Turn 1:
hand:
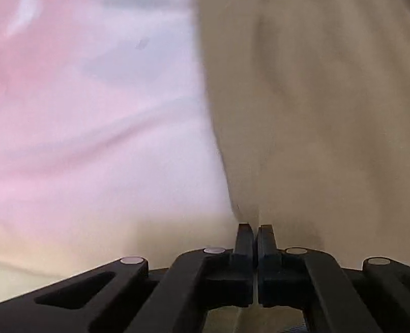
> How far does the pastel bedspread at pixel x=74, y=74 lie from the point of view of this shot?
12.1 in.
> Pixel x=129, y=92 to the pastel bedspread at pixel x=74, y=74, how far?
2.4 in.
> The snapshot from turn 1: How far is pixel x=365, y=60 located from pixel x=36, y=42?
11.7 in.
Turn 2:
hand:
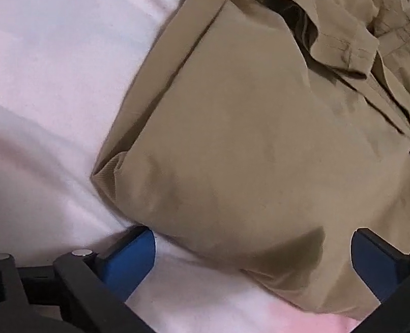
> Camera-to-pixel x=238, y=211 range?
6.5 in.
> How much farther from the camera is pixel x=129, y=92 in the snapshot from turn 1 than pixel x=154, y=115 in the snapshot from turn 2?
5.2 in.
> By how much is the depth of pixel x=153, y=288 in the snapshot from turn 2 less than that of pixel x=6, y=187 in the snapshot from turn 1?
4.8 in.
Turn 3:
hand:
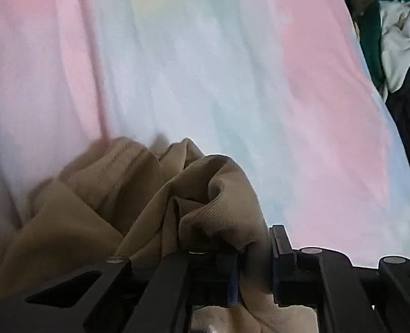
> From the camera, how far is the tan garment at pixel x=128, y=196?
6.3 in.
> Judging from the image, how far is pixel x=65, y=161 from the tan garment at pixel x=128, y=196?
1.2 in.
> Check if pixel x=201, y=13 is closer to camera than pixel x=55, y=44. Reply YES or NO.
NO.
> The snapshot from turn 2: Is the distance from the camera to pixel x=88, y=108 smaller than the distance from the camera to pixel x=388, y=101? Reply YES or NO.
YES.
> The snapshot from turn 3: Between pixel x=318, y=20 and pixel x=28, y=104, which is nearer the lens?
Pixel x=28, y=104.
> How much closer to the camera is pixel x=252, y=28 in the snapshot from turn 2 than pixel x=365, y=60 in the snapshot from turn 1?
2.1 in.
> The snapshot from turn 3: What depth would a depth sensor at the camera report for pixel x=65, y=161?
6.1 in.
